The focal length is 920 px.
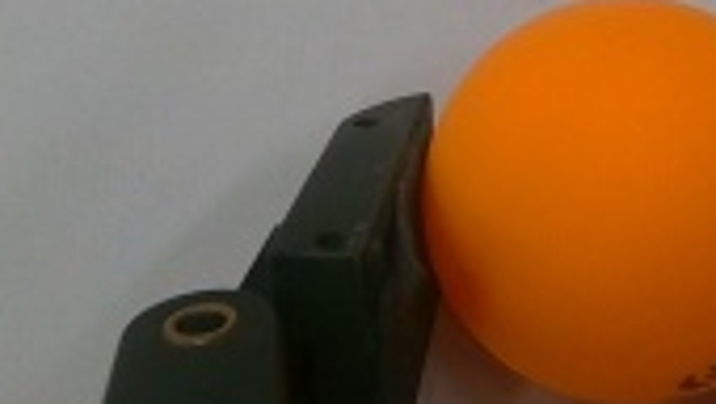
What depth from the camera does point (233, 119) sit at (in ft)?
0.401

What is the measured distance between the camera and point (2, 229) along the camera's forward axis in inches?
4.79

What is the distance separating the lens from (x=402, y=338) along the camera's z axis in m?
0.083

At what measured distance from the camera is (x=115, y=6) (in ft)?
0.431

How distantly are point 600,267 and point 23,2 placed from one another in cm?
9.2

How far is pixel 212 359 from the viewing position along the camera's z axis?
7.0 centimetres

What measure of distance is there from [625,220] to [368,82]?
0.052 metres

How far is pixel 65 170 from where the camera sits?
0.123 meters

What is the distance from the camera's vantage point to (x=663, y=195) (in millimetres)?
77

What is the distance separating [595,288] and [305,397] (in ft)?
0.087

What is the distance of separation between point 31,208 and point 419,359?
0.184 ft

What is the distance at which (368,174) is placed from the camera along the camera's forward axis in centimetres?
8.6

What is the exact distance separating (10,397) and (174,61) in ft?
0.150

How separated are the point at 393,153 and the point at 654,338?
0.030 meters

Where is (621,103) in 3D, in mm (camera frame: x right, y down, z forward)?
(24, -9, 80)

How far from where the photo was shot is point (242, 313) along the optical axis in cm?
7.6

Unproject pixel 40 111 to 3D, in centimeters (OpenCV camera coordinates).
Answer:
(-4.0, -1.2, 12.7)

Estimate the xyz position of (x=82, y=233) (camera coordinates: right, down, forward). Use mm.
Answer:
(-33, 4, 120)
